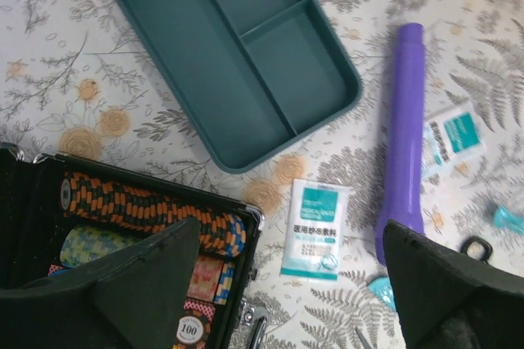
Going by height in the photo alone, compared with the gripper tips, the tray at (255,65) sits higher.
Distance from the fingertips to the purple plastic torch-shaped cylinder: 19 cm.
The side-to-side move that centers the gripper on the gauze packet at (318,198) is 3 cm right.
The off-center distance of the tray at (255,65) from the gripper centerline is 3 cm left.
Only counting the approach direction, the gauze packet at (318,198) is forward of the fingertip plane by 12 cm.
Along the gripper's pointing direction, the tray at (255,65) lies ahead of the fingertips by 19 cm.
